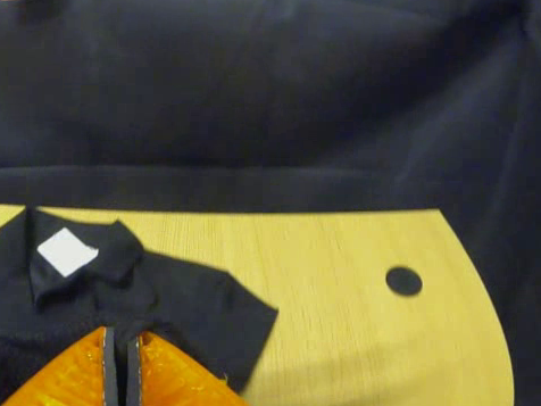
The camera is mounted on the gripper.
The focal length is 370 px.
the table @ (355,350) or the spot at (300,82) in front: the table @ (355,350)
extra camera distance the spot at (76,98) compared to the spot at (165,298): 18.7 cm
viewer distance to the spot at (369,58): 61.5 cm
the spot at (424,167) depth estimate: 80.8 cm
